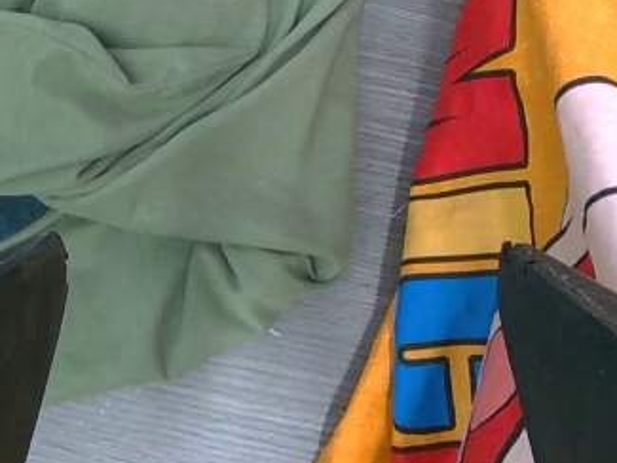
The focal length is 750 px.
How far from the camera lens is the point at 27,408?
0.130 metres

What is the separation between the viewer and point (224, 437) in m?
0.301

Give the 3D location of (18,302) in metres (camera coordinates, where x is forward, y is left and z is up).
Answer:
(0.124, 0.049, -0.012)

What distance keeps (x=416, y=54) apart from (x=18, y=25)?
6.37 inches

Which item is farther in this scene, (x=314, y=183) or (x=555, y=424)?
(x=314, y=183)

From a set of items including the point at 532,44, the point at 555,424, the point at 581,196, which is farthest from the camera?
the point at 532,44

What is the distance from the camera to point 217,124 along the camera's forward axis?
26.9cm

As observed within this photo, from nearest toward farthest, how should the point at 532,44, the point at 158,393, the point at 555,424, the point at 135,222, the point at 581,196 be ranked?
the point at 555,424 < the point at 581,196 < the point at 532,44 < the point at 135,222 < the point at 158,393

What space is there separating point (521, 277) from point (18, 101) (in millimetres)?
190

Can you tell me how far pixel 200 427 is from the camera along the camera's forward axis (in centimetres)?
30.0

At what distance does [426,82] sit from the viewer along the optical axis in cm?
31.6

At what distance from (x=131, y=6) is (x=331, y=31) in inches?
3.00

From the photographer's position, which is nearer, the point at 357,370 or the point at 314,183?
the point at 314,183

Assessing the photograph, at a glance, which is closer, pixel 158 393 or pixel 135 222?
pixel 135 222

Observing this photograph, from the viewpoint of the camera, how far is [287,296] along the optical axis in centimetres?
28.8

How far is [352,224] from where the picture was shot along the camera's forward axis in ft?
0.972

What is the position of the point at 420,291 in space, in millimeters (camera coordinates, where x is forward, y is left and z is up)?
(283, -42, -22)

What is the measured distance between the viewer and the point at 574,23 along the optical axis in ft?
0.731

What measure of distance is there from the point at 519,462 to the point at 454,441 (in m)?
0.057

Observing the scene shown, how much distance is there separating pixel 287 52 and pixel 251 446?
155mm

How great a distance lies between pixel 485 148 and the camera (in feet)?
0.888

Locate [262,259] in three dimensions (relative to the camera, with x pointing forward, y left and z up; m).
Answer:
(0.283, 0.017, -0.010)

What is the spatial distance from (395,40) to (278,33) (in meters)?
0.060
